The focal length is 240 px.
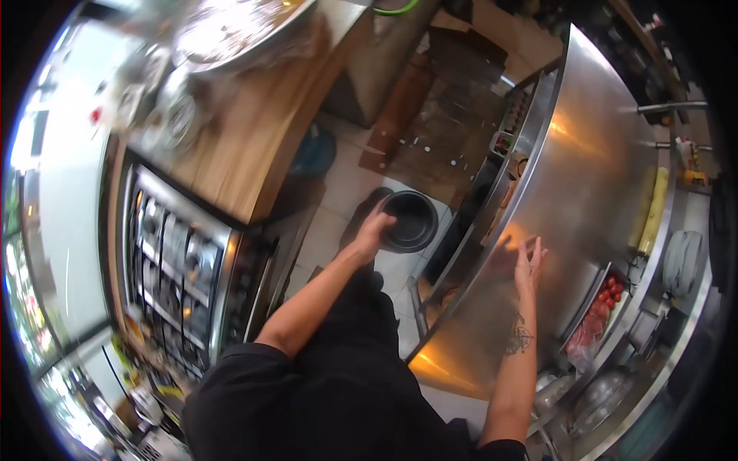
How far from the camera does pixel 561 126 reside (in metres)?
0.475

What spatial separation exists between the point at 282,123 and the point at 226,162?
151 millimetres

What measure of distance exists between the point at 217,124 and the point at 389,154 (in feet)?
3.197

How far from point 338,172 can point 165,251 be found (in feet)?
3.209

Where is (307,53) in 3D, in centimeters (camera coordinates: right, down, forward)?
(-11.9, -36.3, 36.4)

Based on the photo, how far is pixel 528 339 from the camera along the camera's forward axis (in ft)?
1.207

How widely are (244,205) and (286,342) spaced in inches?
11.14

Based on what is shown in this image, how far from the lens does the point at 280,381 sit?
195 millimetres

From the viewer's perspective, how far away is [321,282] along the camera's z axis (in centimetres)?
44.9

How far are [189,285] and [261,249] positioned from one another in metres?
0.278

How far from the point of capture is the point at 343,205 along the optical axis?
1.327m

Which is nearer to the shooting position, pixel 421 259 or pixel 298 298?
pixel 298 298

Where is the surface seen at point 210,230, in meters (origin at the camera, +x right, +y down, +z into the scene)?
(-0.405, -0.009, 0.517)

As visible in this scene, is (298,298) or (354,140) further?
(354,140)

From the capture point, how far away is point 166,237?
54.7cm

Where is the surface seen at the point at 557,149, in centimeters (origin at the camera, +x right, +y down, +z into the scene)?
(60.7, -26.9, 53.7)

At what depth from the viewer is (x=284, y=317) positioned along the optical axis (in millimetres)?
396

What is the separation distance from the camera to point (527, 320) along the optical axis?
39.6cm

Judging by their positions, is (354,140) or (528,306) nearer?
(528,306)

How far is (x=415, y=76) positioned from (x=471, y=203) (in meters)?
0.787

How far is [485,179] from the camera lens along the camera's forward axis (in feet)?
3.335
